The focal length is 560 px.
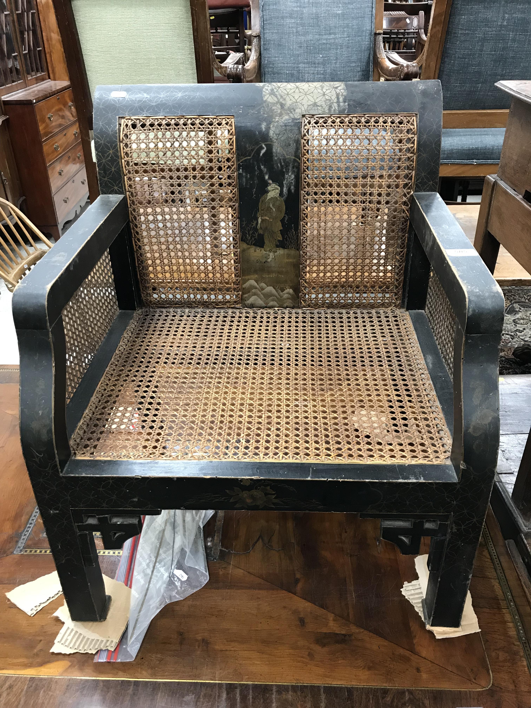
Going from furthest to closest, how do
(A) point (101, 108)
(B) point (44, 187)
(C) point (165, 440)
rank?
(B) point (44, 187) → (A) point (101, 108) → (C) point (165, 440)

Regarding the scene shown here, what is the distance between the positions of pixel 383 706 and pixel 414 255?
897 mm

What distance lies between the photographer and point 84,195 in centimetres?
376

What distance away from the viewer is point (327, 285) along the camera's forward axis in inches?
52.1

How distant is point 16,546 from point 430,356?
104cm

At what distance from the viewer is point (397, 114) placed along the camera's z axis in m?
1.19

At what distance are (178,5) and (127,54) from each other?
0.91 ft

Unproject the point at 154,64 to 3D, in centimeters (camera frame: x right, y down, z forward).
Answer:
(-46, -118, 230)

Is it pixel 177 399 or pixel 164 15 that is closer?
pixel 177 399

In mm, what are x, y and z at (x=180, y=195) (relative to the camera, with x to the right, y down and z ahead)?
(-189, -354, 1253)

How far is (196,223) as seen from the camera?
1.27m

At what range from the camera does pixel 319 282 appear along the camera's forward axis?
4.32 feet

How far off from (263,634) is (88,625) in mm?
346

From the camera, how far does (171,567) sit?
4.07 ft

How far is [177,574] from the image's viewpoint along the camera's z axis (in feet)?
4.04

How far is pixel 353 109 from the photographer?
3.90ft

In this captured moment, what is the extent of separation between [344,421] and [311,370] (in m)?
0.17

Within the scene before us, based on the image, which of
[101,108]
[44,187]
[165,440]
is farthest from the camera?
[44,187]

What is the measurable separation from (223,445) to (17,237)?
5.27 feet

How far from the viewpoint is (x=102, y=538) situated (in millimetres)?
1021

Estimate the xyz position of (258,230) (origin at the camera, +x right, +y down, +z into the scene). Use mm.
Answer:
(-16, -281, 1275)

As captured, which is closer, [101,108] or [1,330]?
[101,108]
